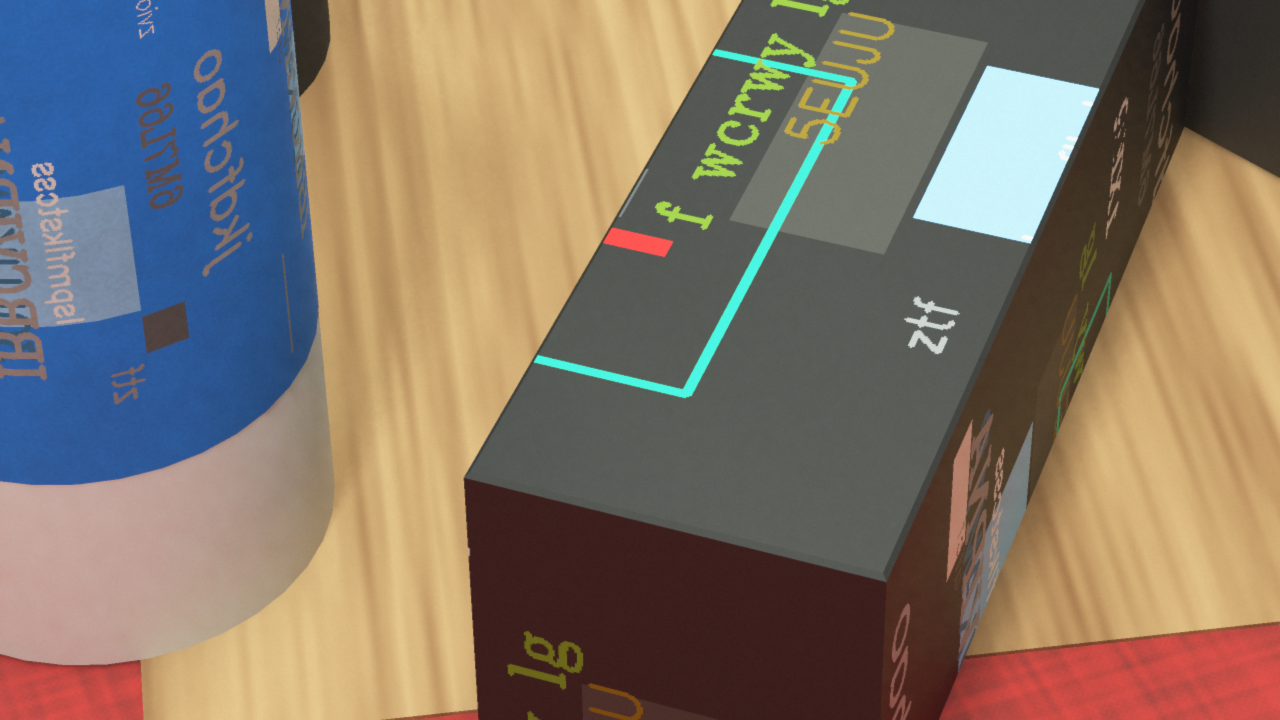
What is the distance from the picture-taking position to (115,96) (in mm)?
522

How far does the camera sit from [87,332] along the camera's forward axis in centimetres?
54.7

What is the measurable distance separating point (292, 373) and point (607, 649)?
0.075m

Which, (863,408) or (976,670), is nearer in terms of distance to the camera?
(863,408)

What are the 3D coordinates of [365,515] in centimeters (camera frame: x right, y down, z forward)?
(-4.6, 2.6, 61.9)

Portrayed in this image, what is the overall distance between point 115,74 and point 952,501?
138 millimetres

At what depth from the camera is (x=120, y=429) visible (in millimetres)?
561

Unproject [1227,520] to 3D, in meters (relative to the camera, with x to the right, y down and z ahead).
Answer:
(0.098, 0.027, 0.615)

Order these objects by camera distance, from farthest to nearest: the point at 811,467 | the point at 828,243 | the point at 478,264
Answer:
the point at 478,264 → the point at 828,243 → the point at 811,467

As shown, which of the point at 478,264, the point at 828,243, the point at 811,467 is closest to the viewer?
the point at 811,467

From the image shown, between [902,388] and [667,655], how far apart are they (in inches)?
2.06

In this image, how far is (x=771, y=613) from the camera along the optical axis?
0.527m

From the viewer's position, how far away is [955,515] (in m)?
0.555

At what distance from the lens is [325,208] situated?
0.680 meters

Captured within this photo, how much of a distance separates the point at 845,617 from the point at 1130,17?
13.9 cm

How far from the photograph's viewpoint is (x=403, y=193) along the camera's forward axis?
0.683 meters

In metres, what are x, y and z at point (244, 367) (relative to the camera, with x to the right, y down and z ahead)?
(-0.061, 0.001, 0.569)

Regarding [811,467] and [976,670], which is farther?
[976,670]

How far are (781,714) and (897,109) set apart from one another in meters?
0.109

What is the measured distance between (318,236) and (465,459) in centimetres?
6.7

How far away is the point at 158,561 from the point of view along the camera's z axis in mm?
582

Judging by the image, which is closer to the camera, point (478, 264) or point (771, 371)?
point (771, 371)

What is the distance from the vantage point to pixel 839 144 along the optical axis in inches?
23.12
